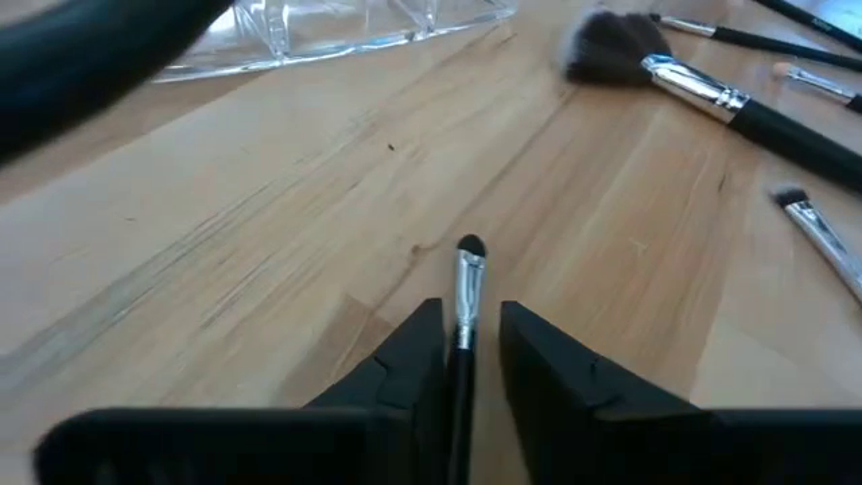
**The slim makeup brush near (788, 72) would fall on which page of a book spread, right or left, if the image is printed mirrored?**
left

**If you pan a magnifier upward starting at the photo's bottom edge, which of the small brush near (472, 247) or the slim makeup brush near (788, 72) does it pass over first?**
the small brush

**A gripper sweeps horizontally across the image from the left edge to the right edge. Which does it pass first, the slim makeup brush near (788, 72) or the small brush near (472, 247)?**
the small brush

